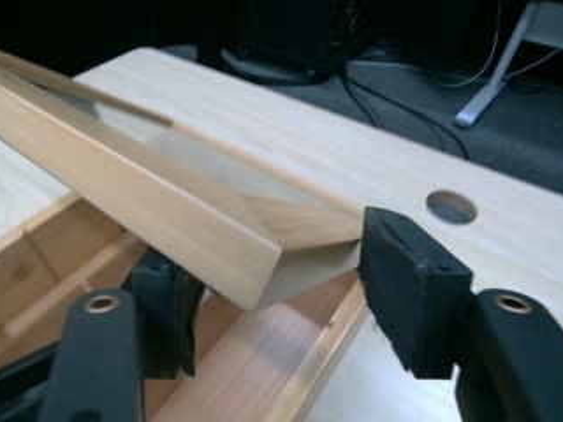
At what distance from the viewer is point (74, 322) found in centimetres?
5.8

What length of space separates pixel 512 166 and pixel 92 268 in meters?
1.558

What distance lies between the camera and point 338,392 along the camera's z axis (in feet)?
0.887

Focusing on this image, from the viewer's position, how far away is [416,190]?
42.1cm

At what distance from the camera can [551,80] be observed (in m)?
1.951

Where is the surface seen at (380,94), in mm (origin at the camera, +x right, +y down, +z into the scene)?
(452, -539, 1797)

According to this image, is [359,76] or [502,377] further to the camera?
[359,76]

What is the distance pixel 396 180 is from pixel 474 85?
1.751 metres

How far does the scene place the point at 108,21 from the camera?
4.437 ft

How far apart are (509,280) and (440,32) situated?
1824 mm

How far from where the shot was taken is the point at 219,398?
10.23 inches

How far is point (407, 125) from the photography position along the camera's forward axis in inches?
64.10

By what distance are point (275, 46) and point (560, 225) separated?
5.309 feet

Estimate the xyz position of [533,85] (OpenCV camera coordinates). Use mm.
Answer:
(1195, -599, 1908)

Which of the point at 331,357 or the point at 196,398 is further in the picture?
the point at 196,398

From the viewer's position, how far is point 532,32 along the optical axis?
1632 mm

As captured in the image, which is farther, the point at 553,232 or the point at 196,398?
the point at 553,232

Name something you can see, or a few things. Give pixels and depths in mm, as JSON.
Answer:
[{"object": "lid", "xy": [99, 166], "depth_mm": 77}, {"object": "box", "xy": [9, 291], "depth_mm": 267}]
